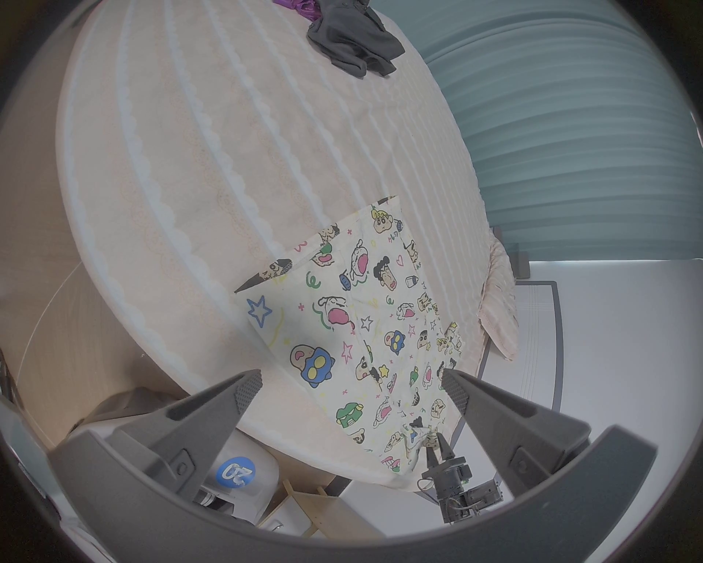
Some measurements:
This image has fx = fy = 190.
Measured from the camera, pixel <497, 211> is 124 centimeters away.
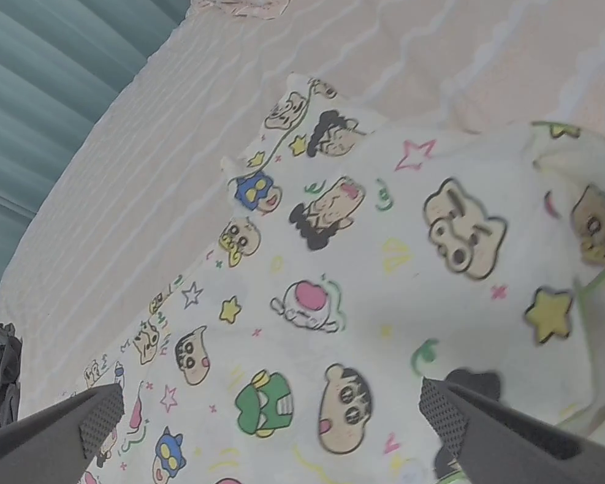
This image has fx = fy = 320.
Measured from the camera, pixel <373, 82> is 27 centimeters away.
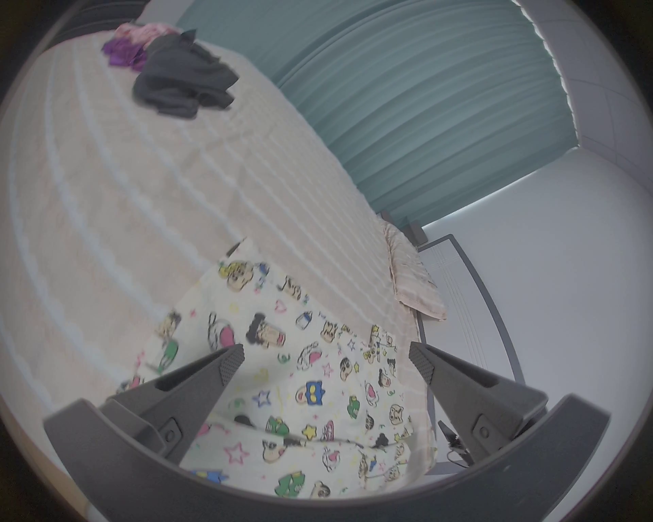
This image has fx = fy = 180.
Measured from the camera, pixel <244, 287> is 23 centimeters away.
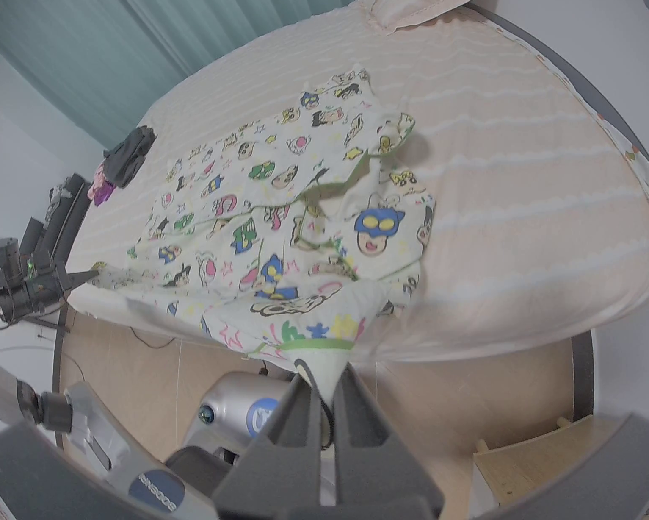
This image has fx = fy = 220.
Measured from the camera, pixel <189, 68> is 113 centimeters away.
